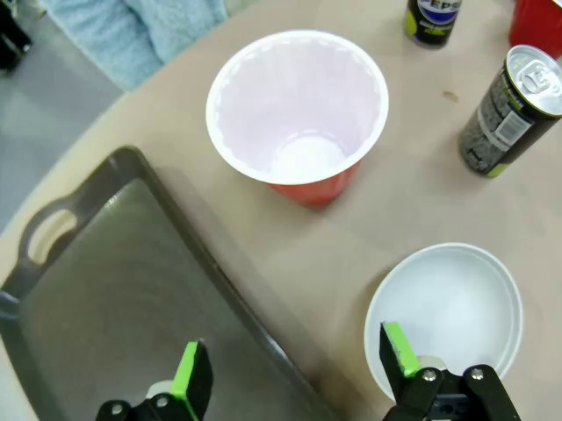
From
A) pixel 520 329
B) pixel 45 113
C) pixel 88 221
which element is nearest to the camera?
pixel 520 329

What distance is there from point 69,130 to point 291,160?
4.540ft

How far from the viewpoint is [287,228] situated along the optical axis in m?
0.245

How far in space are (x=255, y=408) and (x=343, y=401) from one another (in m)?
0.068

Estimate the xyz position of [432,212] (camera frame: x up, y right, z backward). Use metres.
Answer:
(0.004, 0.127, -0.234)

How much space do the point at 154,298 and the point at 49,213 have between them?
0.482 feet

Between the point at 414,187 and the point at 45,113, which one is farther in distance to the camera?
the point at 45,113

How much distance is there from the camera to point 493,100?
165mm

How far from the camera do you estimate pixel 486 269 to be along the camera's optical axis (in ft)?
0.658

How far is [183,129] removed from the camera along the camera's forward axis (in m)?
0.270

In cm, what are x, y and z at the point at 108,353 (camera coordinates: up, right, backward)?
(-11.7, -14.2, -23.0)

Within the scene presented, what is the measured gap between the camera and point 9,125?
49.86 inches

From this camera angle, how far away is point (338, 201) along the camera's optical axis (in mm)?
244

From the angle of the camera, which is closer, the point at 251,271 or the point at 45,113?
the point at 251,271

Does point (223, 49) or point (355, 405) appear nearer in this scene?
point (355, 405)

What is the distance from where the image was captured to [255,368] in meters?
0.220

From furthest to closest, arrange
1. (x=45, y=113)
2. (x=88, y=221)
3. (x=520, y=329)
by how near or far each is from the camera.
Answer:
(x=45, y=113), (x=88, y=221), (x=520, y=329)

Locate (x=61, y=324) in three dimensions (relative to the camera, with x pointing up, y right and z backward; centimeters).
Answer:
(-10.1, -20.1, -24.2)

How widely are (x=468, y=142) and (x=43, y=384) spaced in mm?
459

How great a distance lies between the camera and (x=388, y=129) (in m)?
0.256

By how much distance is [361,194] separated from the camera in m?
0.242

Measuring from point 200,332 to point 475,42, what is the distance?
0.395 meters

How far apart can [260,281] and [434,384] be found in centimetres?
16.9
